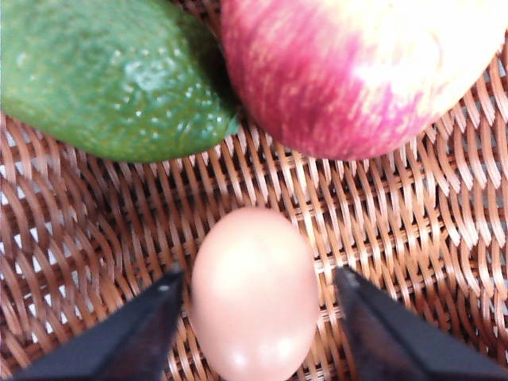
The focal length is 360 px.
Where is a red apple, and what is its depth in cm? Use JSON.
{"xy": [343, 78], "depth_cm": 7.3}
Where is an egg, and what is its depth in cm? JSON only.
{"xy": [255, 305], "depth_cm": 10.8}
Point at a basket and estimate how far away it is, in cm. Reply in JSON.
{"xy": [413, 216], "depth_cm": 14.8}
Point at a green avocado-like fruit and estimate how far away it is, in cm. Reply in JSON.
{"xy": [122, 78], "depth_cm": 9.0}
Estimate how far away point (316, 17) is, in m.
0.071
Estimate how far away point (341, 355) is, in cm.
15.5
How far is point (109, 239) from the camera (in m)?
0.140
